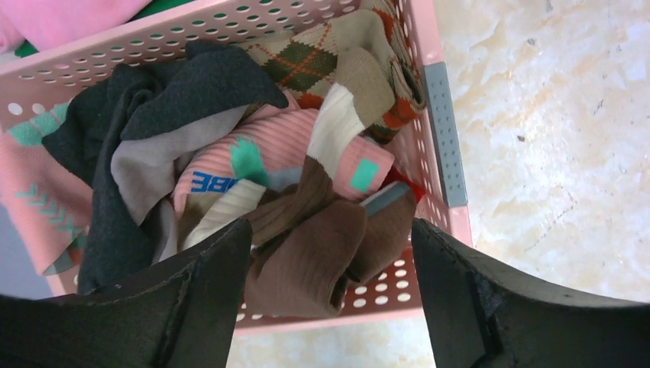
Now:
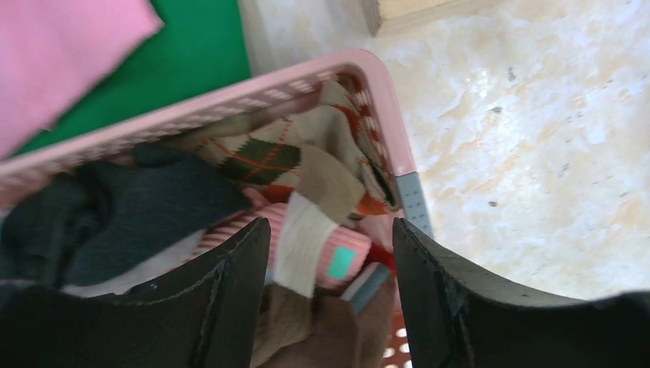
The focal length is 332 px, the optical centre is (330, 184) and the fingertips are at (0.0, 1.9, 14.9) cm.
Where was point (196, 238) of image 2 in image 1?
[235, 118]
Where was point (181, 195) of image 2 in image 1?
[225, 74]
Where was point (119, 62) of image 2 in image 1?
out of view
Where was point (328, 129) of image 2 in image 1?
[364, 36]
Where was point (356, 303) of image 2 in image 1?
[371, 207]
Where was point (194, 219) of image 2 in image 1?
[235, 96]
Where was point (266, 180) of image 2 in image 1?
[301, 86]
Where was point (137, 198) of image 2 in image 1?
[188, 74]
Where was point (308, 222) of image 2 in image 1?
[342, 112]
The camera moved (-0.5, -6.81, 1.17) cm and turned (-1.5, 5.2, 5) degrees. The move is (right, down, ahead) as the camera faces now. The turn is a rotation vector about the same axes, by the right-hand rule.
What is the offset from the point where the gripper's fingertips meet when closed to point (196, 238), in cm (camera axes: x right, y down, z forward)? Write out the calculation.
Match in image 1: (235, 118)
Lens distortion: small
Corrected for the turn = (235, 118) rotated by (1.5, -5.2, -5) degrees = (195, 117)
Parallax in y = 117 − 238 = -121 px
Pixels from centre = 117 − 184 = -67 px
Depth = (focal length × move down − pixels from centre × move ahead) ÷ parallax = (332 × (-6.81) − (-67) × 1.17) ÷ (-121) = (-2260.92 − (-78.39)) ÷ (-121) = -2182.53 ÷ (-121) = 18.0 cm
Right of the camera = (x − centre x) × depth ÷ focal length = (196 − 330) × 18.0 ÷ 332 = -7.3 cm
Down from the camera = (y − centre y) × depth ÷ focal length = (238 − 184) × 18.0 ÷ 332 = 2.9 cm
From the fingertips = (right, down, depth) − fingertips = (-7.3, 2.9, 18.0) − (0.0, 1.9, 14.9) = (-7.3, 1.0, 3.1) cm
Would closing now pinch that exact spot? no
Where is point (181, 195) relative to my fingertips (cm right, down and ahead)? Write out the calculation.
Match in image 1: (225, 74)
Lens distortion: small
Corrected for the turn = (225, 74) rotated by (1.5, -5.2, -5) degrees = (180, 72)
Parallax in y = 72 − 195 = -123 px
Pixels from centre = 72 − 184 = -112 px
Depth = (focal length × move down − pixels from centre × move ahead) ÷ parallax = (332 × (-6.81) − (-112) × 1.17) ÷ (-123) = (-2260.92 − (-131.04)) ÷ (-123) = -2129.88 ÷ (-123) = 17.3 cm
Right of the camera = (x − centre x) × depth ÷ focal length = (181 − 330) × 17.3 ÷ 332 = -7.8 cm
Down from the camera = (y − centre y) × depth ÷ focal length = (195 − 184) × 17.3 ÷ 332 = 0.6 cm
From the fingertips = (right, down, depth) − fingertips = (-7.8, 0.6, 17.3) − (0.0, 1.9, 14.9) = (-7.8, -1.3, 2.4) cm
Would closing now pinch that exact spot? no
